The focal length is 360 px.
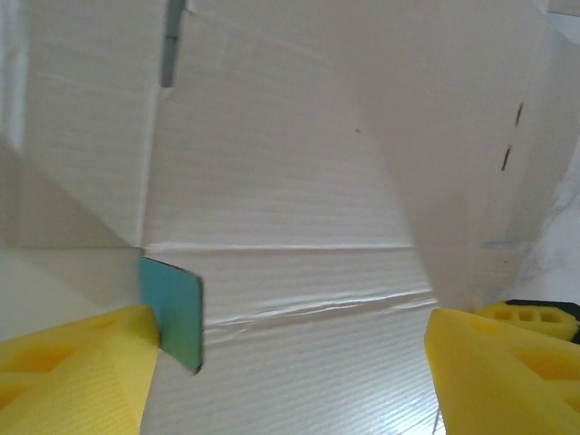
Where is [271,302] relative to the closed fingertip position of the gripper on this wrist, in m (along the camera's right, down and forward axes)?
(-0.007, 0.002, 0.037)

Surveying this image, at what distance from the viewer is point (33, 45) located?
7.8 cm

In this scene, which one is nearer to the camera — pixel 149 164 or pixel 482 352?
pixel 482 352

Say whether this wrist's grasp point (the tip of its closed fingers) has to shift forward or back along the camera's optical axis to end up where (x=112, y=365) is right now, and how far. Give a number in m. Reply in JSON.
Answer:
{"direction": "back", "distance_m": 0.022}

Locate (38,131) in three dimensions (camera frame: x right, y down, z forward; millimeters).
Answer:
(-58, -20, 81)

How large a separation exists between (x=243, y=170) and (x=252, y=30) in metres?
0.042

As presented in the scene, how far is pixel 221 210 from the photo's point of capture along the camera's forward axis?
0.112m

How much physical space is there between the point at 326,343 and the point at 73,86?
131 millimetres

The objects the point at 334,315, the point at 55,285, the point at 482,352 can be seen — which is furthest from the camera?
the point at 334,315

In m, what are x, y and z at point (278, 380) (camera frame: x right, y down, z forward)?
(-0.004, 0.066, 0.143)

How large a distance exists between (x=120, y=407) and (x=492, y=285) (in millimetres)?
238

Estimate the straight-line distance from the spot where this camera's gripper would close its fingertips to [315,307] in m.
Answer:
0.052

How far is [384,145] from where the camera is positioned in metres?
0.148

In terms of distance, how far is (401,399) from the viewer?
0.661 feet

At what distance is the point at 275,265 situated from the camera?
12.9cm

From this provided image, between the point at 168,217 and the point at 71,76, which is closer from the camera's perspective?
the point at 71,76

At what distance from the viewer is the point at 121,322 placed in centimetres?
8.0

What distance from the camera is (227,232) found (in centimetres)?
11.5

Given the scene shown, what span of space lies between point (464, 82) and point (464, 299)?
0.424 ft

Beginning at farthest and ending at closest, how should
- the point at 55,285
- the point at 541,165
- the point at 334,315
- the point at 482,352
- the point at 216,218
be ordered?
the point at 541,165
the point at 334,315
the point at 216,218
the point at 55,285
the point at 482,352

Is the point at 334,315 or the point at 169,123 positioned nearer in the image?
the point at 169,123

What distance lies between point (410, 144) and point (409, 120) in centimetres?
1.1

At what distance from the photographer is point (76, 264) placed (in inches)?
3.62

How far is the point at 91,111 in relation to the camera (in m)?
0.086

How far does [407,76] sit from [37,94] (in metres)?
0.130

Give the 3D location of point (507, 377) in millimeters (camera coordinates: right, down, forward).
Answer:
(38, 28, 61)

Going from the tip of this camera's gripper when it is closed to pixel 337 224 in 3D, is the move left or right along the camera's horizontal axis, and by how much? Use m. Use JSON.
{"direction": "right", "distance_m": 0.019}
